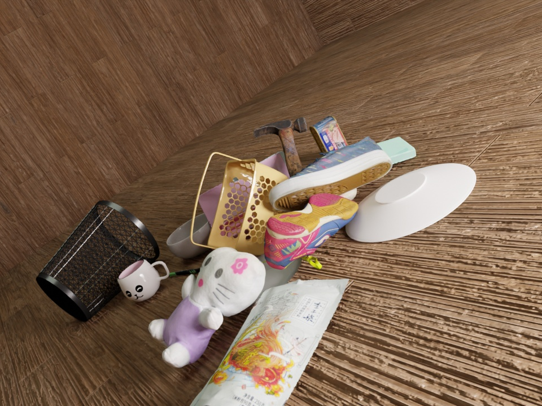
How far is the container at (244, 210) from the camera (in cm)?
101.0
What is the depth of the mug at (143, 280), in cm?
117.4
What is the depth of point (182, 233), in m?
1.219
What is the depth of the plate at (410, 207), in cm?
87.9
